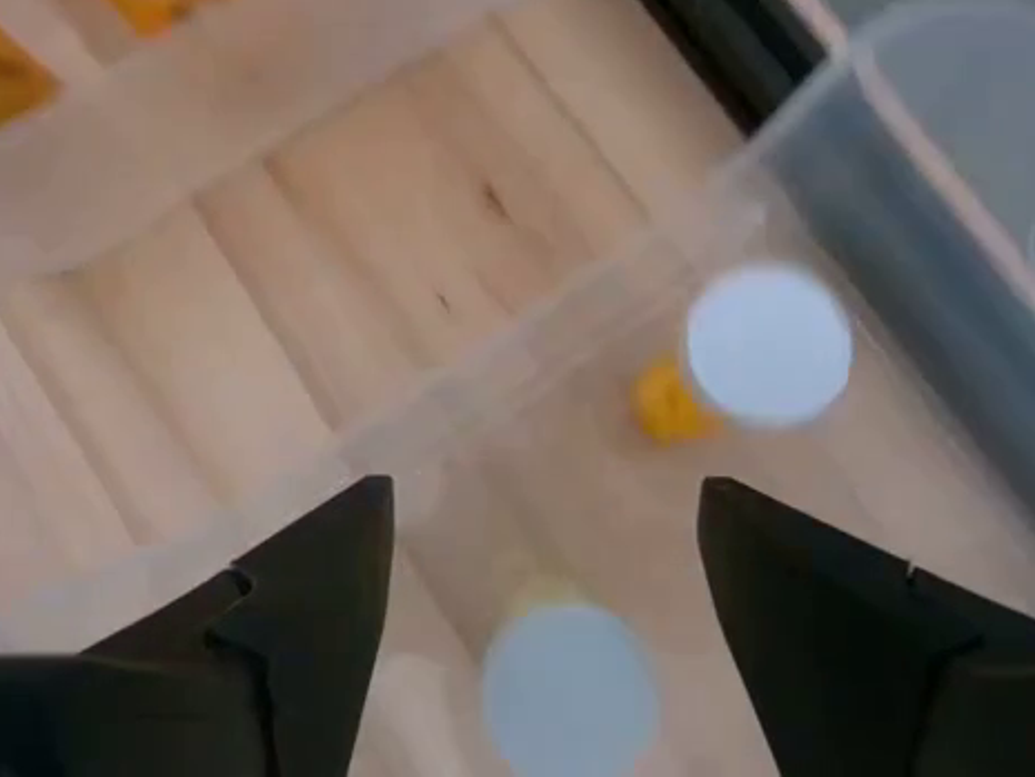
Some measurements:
How wide is the white round cap at column 766, row 328, for grasping purposes?
2.5 cm

Let me know the depth of the white round cap at column 766, row 328.
11.1 cm

